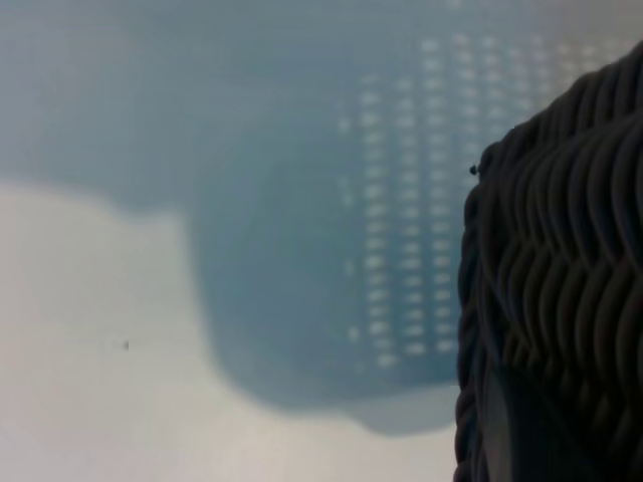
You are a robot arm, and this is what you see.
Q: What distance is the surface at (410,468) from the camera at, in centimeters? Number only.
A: 24.2
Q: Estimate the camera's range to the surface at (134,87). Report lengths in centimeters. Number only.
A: 20.0
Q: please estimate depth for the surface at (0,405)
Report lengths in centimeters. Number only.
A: 20.0
